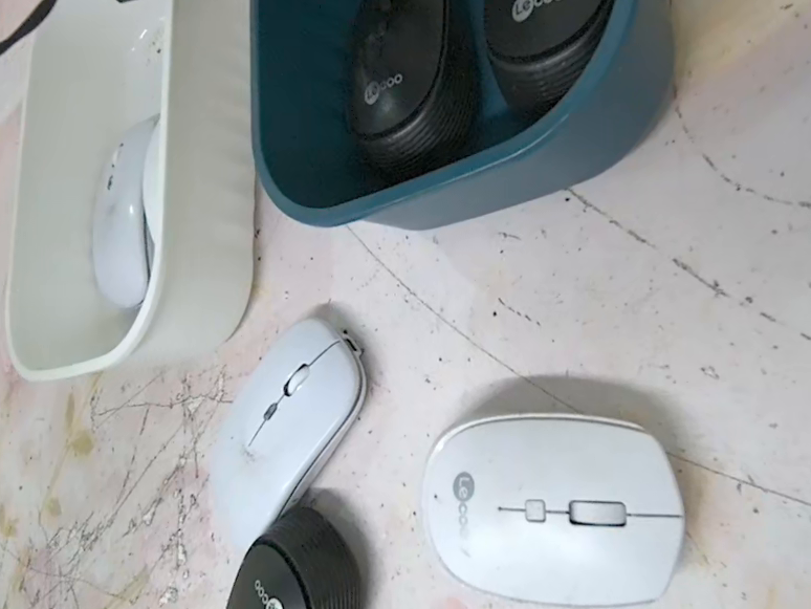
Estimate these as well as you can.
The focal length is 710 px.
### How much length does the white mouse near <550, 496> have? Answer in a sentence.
It's 88 mm long.

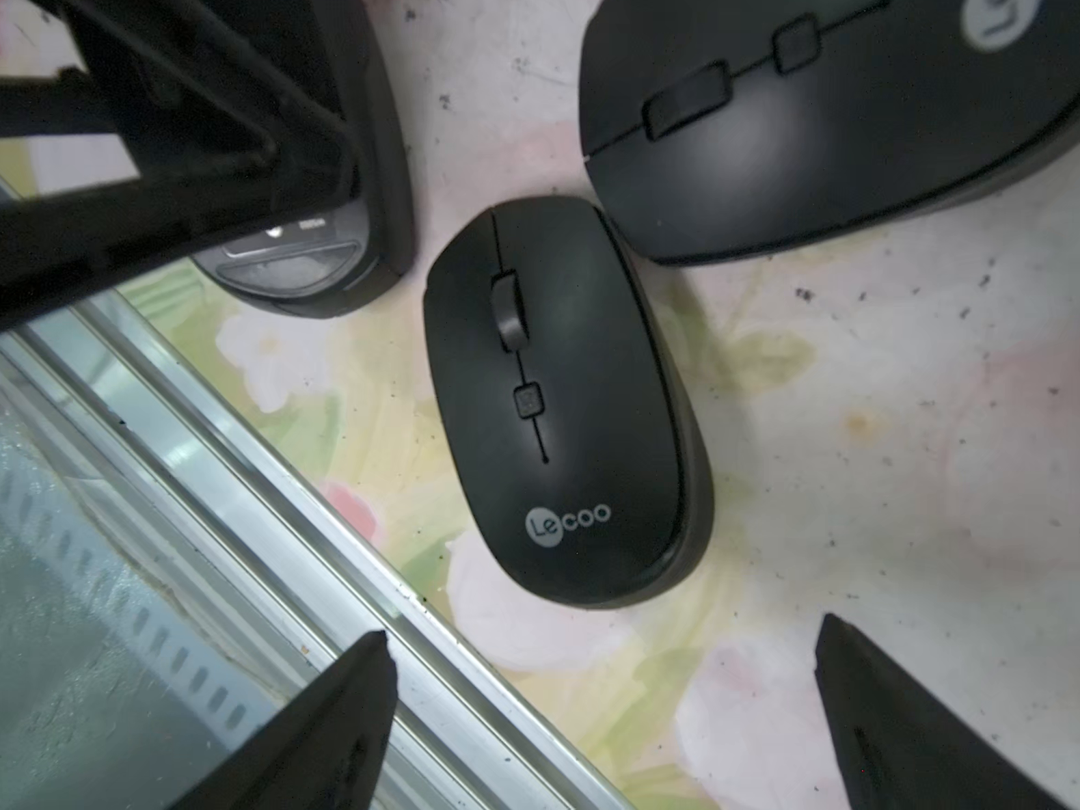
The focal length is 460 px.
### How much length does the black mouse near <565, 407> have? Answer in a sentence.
It's 91 mm long.

